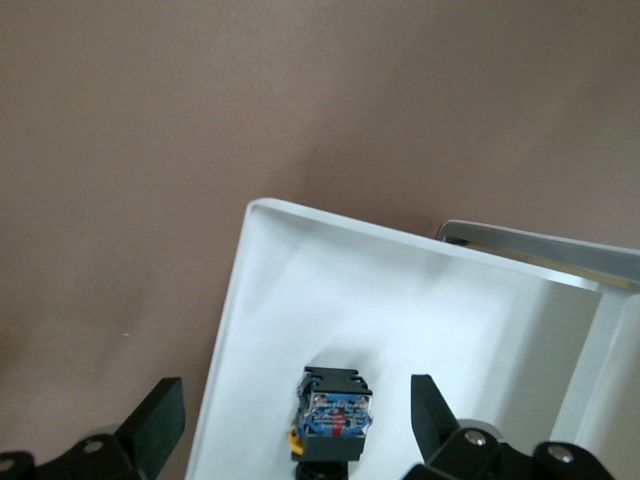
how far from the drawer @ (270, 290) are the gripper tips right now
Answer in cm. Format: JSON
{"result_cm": 6.3}
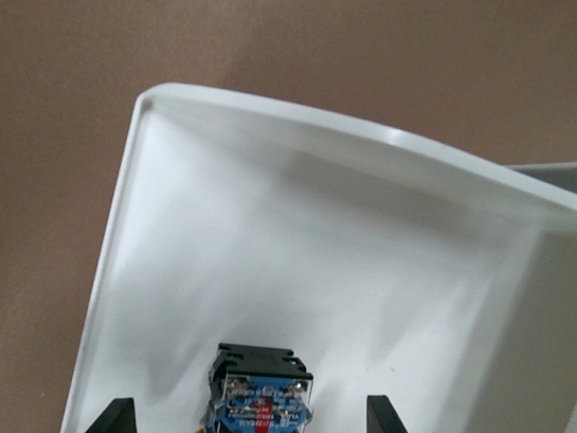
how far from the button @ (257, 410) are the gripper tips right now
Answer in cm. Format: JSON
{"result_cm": 1.2}
